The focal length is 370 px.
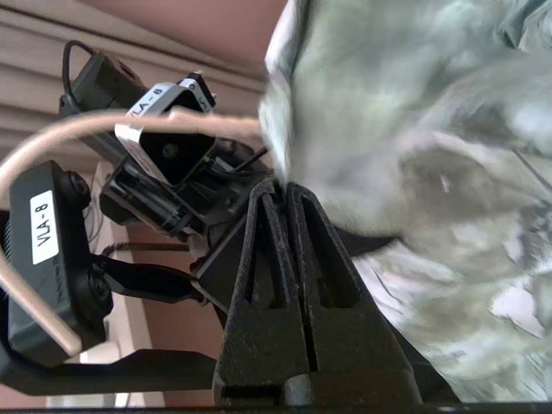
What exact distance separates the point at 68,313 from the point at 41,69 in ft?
4.337

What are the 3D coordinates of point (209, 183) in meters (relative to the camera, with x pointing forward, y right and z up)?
(0.214, -0.039, 0.014)

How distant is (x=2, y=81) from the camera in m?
1.116

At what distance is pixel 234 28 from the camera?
1.531 metres

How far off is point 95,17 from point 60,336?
1358mm

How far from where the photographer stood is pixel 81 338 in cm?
13.2

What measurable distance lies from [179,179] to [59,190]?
0.196 ft

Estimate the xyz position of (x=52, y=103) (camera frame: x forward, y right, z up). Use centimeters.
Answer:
(122.0, -77.1, 35.7)

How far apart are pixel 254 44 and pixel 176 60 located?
1.242 feet

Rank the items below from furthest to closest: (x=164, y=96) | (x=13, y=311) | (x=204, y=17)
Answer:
1. (x=204, y=17)
2. (x=164, y=96)
3. (x=13, y=311)

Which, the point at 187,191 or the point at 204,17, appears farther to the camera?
the point at 204,17

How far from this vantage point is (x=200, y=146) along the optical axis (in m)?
0.204

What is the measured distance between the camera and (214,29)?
4.916 ft

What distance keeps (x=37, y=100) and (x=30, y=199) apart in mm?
1297

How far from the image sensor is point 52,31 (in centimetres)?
111.3

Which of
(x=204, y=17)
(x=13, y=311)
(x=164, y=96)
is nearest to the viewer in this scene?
(x=13, y=311)

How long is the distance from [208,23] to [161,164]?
4.883 ft

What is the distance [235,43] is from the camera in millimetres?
1576

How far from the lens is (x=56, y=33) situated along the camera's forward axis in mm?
1123

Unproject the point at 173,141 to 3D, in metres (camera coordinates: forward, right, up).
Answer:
(0.191, -0.054, 0.035)

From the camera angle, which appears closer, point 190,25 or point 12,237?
point 12,237

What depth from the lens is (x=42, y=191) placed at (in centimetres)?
16.8
